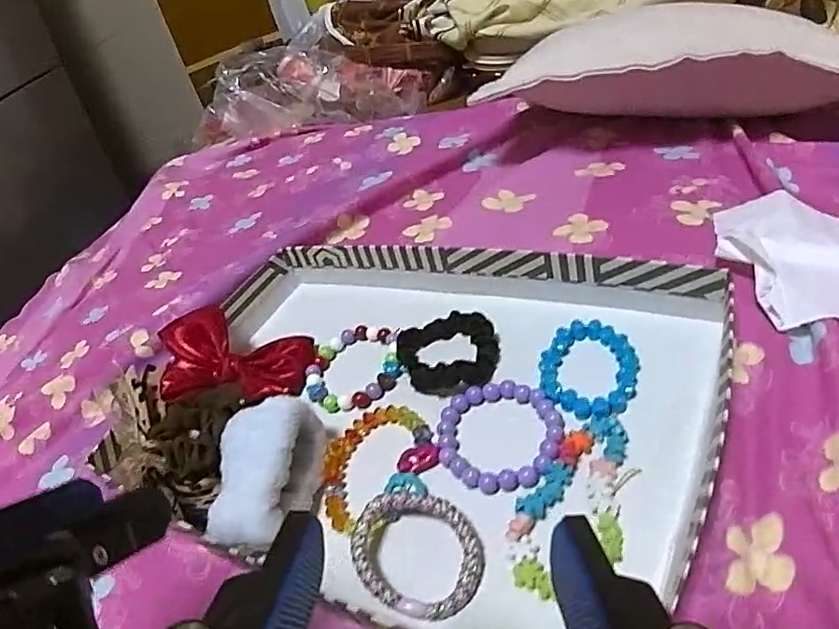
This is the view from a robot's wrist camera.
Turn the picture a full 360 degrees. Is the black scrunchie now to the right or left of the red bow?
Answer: right
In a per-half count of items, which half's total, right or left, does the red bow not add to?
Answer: right
